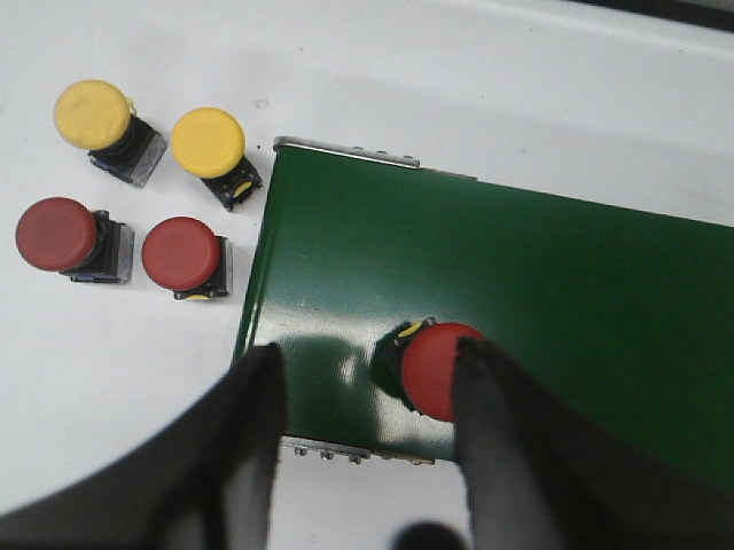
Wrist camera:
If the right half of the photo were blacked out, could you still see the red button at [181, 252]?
Yes.
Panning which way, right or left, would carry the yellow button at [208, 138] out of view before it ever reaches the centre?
Right.
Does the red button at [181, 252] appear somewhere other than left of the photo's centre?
No.
